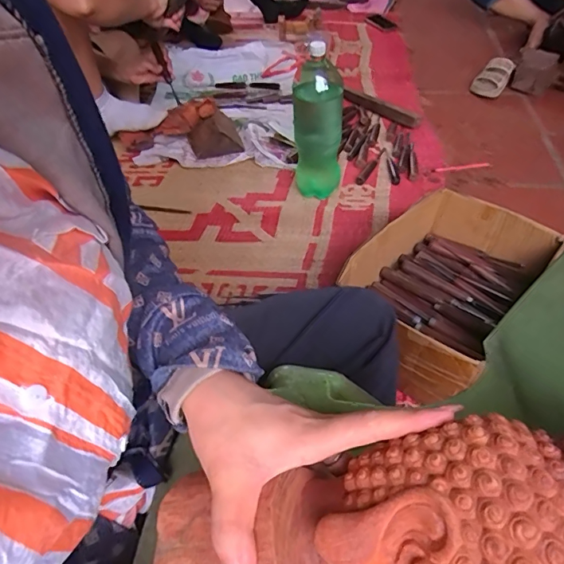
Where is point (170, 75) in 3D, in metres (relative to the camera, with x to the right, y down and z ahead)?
(-0.285, -0.526, 1.132)

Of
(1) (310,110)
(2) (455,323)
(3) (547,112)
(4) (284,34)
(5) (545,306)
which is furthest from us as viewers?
(4) (284,34)

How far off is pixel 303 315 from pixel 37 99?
378mm

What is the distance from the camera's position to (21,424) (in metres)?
0.212

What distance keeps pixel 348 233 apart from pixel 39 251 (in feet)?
2.628

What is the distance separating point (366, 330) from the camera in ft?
1.715

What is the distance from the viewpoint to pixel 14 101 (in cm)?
20.8

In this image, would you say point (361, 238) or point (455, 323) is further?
point (361, 238)

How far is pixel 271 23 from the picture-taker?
5.792ft

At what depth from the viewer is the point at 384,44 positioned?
1.606 m

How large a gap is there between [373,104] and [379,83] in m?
0.276

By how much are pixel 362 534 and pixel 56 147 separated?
244mm

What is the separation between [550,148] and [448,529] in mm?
1228

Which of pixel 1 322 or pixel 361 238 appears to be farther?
pixel 361 238

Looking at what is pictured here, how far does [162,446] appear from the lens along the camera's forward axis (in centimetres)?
36.5

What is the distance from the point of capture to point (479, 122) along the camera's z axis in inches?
50.73

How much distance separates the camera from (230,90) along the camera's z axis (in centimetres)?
140.7

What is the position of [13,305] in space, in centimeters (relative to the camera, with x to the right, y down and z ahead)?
(-12.2, 1.1, 20.2)

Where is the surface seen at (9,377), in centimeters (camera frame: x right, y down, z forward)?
(-12.7, 4.4, 20.7)

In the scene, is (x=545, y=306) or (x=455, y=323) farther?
(x=455, y=323)

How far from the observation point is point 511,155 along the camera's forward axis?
3.846 feet

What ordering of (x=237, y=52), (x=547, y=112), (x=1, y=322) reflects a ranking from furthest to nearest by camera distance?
(x=237, y=52), (x=547, y=112), (x=1, y=322)

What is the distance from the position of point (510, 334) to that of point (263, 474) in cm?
20.8
